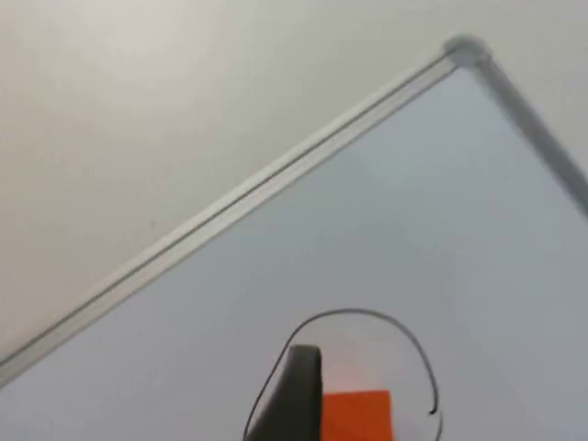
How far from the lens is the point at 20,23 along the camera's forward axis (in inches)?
14.42

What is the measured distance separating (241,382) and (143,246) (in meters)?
0.099

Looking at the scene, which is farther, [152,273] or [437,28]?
[437,28]

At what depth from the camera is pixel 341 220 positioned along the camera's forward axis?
0.342 m

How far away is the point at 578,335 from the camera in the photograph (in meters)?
0.333

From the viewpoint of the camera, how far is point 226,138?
356mm

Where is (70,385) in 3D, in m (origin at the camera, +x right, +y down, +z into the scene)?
(-0.123, 0.082, 0.313)

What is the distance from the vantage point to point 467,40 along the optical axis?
381 millimetres

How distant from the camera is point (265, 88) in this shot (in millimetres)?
365

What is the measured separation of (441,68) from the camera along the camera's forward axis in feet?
1.213

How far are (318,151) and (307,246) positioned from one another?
63mm

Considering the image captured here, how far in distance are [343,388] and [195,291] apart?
10.1cm

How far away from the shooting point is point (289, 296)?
329mm

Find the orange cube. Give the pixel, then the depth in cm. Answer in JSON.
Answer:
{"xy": [355, 415], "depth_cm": 26.5}

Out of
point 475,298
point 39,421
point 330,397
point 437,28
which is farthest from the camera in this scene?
point 437,28

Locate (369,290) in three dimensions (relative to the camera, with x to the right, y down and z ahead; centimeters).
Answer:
(4.5, 3.2, 33.2)

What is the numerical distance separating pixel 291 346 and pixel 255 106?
0.157 meters

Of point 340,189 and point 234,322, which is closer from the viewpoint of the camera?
point 234,322
